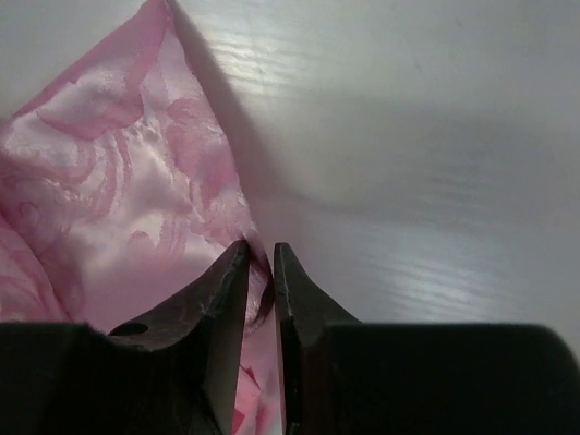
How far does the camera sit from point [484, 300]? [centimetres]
17.3 cm.
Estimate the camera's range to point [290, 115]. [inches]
Roughly 6.0 in from the viewpoint.
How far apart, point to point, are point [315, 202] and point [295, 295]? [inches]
2.9 in
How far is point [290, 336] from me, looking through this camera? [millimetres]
Depth: 74 mm.
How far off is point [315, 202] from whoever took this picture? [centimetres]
16.4 cm, roughly.
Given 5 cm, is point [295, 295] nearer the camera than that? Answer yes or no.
no
